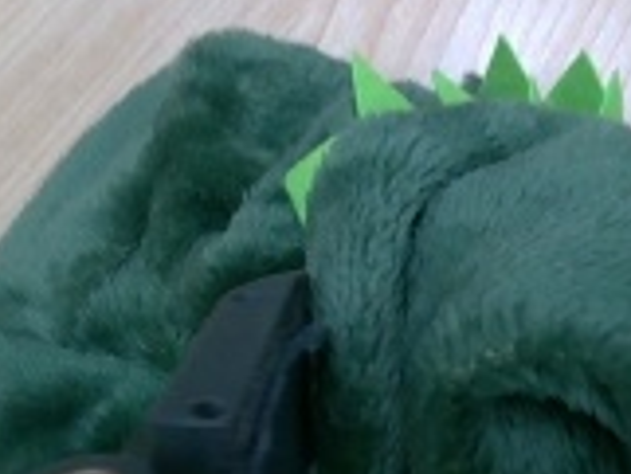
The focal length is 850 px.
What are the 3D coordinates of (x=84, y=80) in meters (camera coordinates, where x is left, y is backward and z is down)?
(0.055, -0.216, -0.038)

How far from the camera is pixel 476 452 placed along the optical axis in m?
0.076

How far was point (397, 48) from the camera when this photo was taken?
0.211 meters

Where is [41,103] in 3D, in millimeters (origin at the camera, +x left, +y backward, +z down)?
(65, -215, -32)

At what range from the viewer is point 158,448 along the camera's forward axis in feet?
0.236

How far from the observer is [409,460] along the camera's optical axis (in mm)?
82

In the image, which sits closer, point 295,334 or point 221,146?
point 295,334

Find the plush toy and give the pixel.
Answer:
[495,307]

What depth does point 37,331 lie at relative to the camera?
0.488 ft

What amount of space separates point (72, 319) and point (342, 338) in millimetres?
71

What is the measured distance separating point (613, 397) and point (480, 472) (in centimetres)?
1.4

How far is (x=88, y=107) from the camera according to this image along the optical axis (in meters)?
0.214

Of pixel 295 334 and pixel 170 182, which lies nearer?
pixel 295 334

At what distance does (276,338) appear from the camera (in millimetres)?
86

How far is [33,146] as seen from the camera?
212 mm
